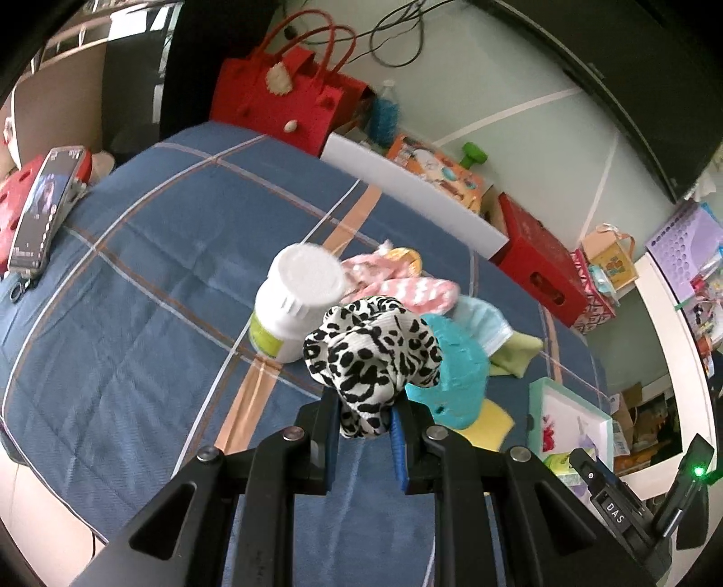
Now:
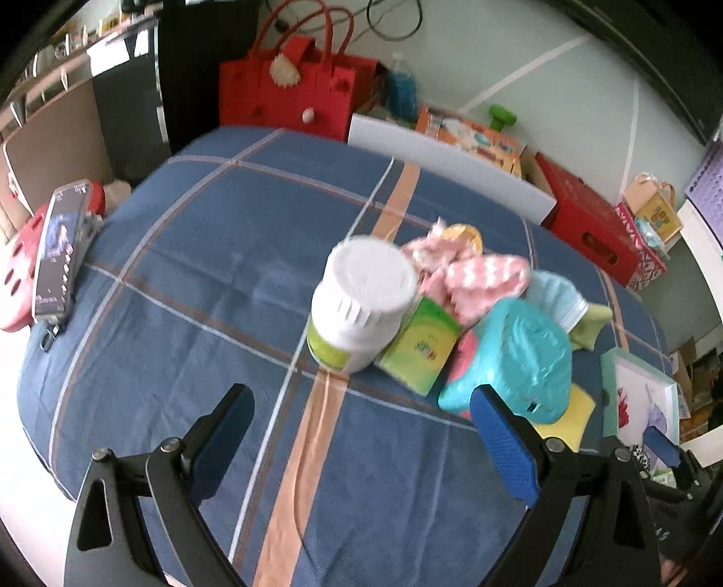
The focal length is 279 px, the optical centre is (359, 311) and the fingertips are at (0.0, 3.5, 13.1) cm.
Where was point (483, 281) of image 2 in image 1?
[412, 298]
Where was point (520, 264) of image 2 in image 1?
[447, 286]
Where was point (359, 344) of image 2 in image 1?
[290, 333]
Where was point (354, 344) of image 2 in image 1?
[286, 332]
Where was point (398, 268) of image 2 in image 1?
[333, 273]
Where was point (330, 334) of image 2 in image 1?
[267, 322]
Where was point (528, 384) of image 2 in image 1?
[438, 389]
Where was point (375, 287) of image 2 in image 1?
[310, 285]
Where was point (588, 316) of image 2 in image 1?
[515, 343]
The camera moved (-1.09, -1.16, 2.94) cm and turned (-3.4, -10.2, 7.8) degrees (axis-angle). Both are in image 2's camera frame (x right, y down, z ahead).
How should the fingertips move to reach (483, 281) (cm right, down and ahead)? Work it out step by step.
In image 1: (412, 298)
Lens distortion: too large to triangulate
Estimated depth ≈ 20.2 cm
Right of the camera ≈ 9.7 cm
Down from the camera ≈ -2.3 cm
Offset = (right, down, depth) − fingertips = (9.7, -2.3, 20.2) − (0.0, 3.5, 13.1) = (9.7, -5.8, 7.1) cm
Between the fingers? no
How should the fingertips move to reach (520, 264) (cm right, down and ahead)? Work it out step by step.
In image 1: (447, 286)
Lens distortion: too large to triangulate
Estimated depth ≈ 18.2 cm
Right of the camera ≈ 12.0 cm
Down from the camera ≈ -3.5 cm
Offset = (right, down, depth) − fingertips = (12.0, -3.5, 18.2) − (0.0, 3.5, 13.1) = (12.0, -7.0, 5.1) cm
Between the fingers? no
